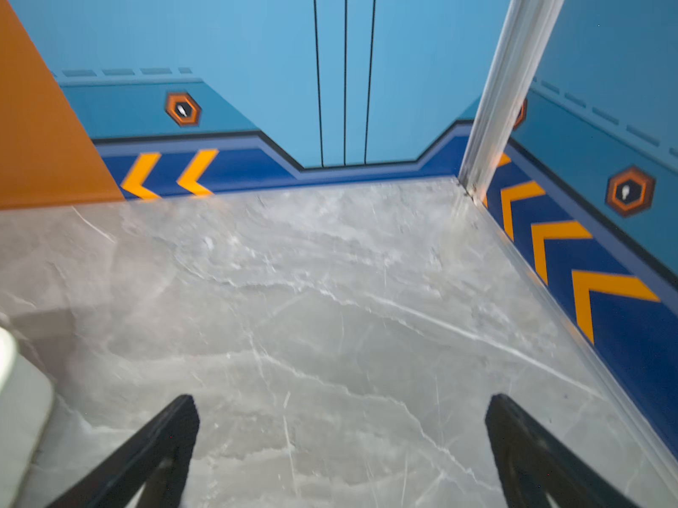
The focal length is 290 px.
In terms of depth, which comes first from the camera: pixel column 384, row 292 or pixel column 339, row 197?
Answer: pixel column 384, row 292
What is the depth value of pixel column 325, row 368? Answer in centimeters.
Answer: 26.8
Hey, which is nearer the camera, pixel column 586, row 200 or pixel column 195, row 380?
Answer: pixel column 195, row 380
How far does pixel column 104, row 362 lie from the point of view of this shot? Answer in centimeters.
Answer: 27.4
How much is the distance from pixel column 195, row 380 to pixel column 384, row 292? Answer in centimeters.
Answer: 20.1
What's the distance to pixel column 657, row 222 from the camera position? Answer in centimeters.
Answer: 25.1
